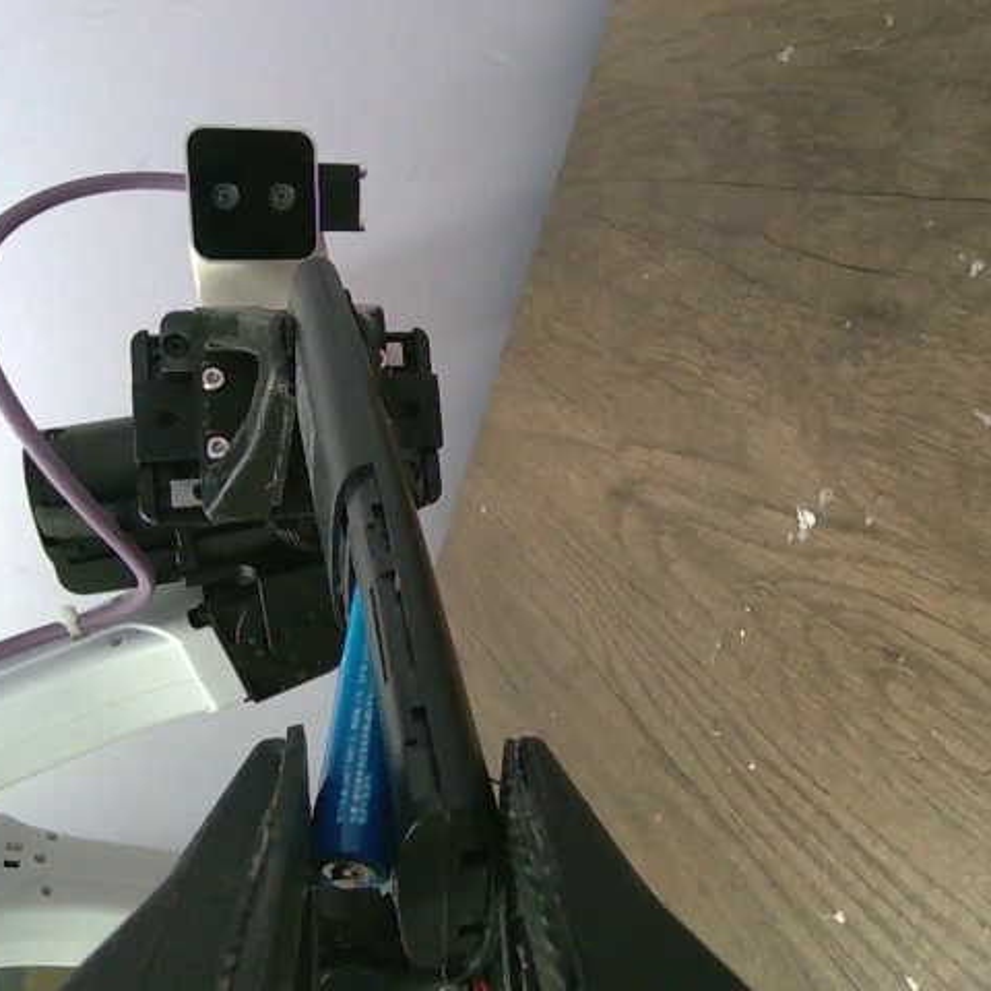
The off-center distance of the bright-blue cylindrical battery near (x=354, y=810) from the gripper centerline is 1.0 cm left.
